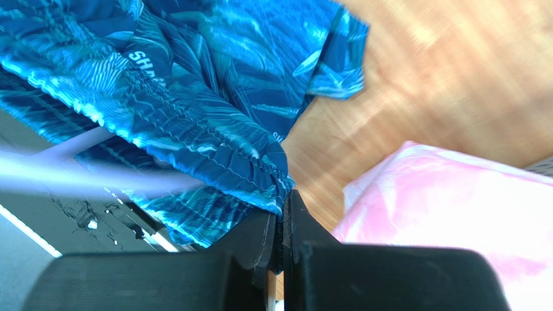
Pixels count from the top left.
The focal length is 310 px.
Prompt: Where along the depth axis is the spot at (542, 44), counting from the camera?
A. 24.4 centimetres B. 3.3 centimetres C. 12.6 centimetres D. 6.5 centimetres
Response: A. 24.4 centimetres

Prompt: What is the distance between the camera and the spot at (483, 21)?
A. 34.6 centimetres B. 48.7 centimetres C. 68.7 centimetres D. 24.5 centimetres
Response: D. 24.5 centimetres

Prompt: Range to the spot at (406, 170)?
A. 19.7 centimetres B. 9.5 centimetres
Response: A. 19.7 centimetres

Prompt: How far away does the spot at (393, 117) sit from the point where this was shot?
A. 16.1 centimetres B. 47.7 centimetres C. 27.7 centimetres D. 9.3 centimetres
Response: C. 27.7 centimetres

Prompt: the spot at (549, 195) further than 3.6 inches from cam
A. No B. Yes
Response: B. Yes

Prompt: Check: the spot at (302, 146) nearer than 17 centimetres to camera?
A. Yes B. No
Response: B. No

